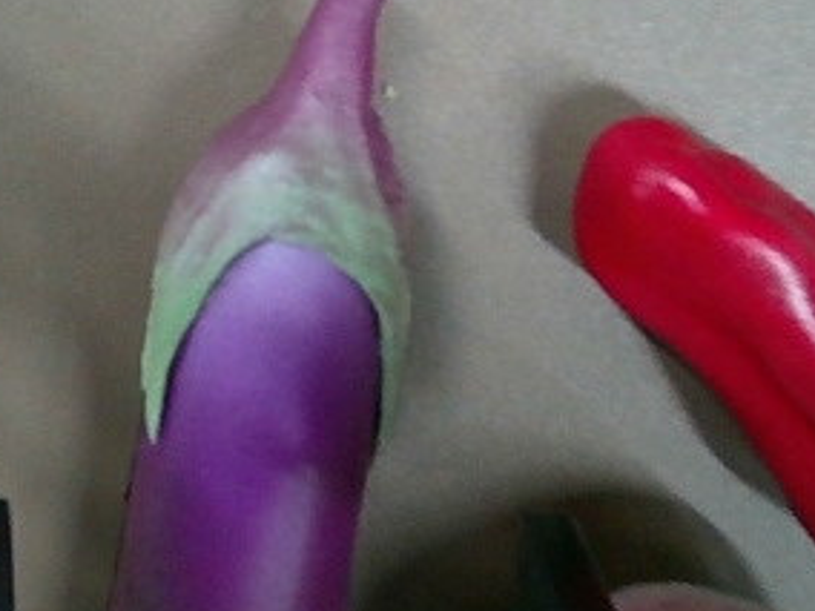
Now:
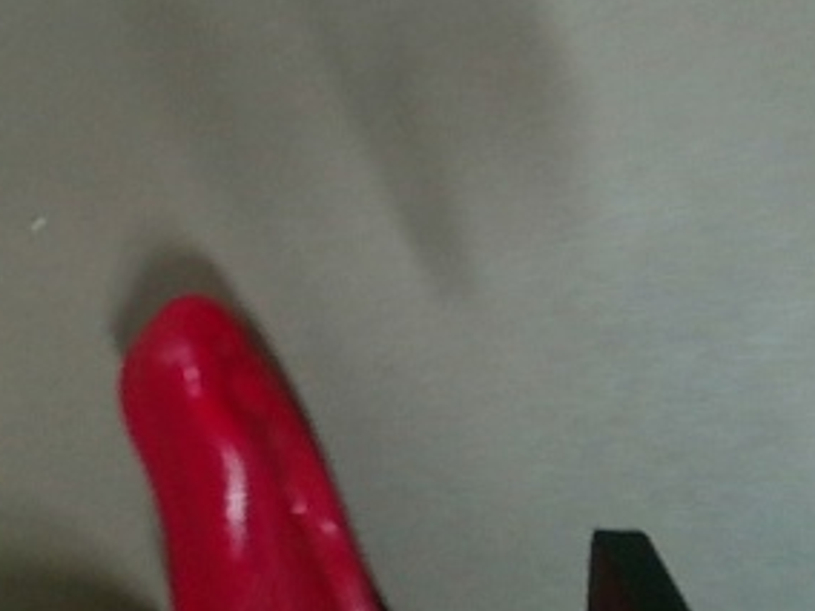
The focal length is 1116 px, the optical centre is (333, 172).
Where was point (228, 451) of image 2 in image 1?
[769, 254]
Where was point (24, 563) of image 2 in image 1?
[528, 515]
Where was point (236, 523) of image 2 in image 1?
[814, 327]
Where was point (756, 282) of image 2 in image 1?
out of view
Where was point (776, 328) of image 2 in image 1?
out of view
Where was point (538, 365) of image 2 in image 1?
out of view
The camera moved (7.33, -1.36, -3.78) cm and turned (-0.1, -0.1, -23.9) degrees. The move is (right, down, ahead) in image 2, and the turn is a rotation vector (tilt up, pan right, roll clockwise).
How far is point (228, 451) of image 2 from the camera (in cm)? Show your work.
Same point in image 1: (769, 254)
Lens distortion: small
With the camera's turn undone = (769, 254) rotated by (0.1, 0.1, 23.9) degrees = (701, 422)
Parallax in x = 701 - 228 = 473 px
Pixels from centre = 701 - 333 = 368 px
Depth = (focal length · move right - pixels from centre · move ahead) / parallax = (1116 · 7.33 - 368 · (-3.78)) / 473 = (8180.28 - (-1391.04)) / 473 = 9571.32 / 473 = 20.2 cm
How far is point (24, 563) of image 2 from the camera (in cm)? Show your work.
Same point in image 1: (528, 515)
Lens distortion: small
With the camera's turn undone = (528, 515) rotated by (0.1, 0.1, 23.9) degrees = (375, 563)
Parallax in x = 375 - 24 = 351 px
Pixels from centre = 375 - 333 = 42 px
Depth = (focal length · move right - pixels from centre · move ahead) / parallax = (1116 · 7.33 - 42 · (-3.78)) / 351 = (8180.28 - (-158.76)) / 351 = 8339.04 / 351 = 23.8 cm
